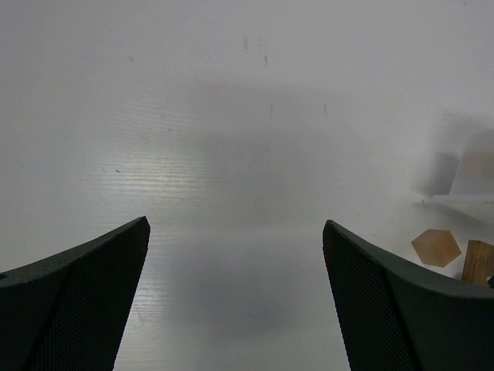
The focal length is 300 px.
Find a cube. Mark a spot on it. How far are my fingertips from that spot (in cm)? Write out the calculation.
Where the fingertips would meet: pixel (233, 223), depth ≈ 14.9 cm
Cube: pixel (436, 247), depth ≈ 33.4 cm
Forward = object depth − fingertip depth = 33.4 − 14.9 = 18.5 cm
Right of the fingertips ≈ 21.9 cm
Down from the fingertips ≈ 5.0 cm
Distance = √(forward² + right² + down²) = √(18.5² + 21.9² + 5.0²) = 29.1 cm
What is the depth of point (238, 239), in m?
0.31
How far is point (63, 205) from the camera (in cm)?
28.1
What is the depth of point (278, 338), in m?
0.31
